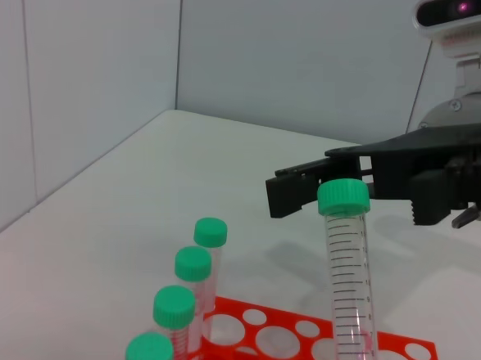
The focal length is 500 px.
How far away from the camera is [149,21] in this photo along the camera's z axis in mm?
677

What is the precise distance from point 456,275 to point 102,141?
0.433m

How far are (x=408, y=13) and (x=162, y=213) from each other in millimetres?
461

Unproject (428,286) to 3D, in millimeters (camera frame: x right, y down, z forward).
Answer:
(179, 102, 482)

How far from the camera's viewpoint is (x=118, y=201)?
1.795 feet

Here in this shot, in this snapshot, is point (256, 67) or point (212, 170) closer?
point (212, 170)

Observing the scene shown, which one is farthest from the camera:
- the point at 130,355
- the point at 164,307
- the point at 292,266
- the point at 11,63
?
the point at 292,266

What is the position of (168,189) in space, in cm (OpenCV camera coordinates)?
(-8.4, 1.1, 58.6)

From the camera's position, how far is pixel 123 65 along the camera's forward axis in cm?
63.4

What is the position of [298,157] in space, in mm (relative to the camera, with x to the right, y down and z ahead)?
(84, -33, 718)

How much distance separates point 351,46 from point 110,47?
0.362 meters

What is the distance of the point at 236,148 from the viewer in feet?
2.363

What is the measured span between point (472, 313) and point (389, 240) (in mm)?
115

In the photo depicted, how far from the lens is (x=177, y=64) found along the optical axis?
32.36 inches

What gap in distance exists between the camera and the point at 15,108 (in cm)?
45.0

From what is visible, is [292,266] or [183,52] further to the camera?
[183,52]

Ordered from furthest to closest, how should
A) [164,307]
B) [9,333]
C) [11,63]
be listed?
[11,63]
[9,333]
[164,307]

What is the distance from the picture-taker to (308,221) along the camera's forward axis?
22.07 inches

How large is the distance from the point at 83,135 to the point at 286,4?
1.205 feet

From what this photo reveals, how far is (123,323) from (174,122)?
17.26 inches

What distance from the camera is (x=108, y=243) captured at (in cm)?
47.7

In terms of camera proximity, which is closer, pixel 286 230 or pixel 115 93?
pixel 286 230

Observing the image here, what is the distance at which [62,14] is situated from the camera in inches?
19.06
